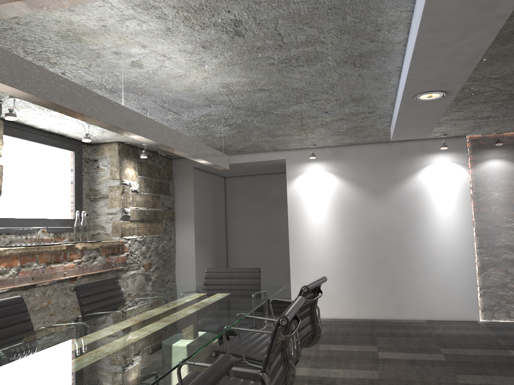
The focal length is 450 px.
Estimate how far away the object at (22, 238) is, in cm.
359.6
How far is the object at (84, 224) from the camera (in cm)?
428.3
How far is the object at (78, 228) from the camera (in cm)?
419.3
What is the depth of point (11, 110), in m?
3.135
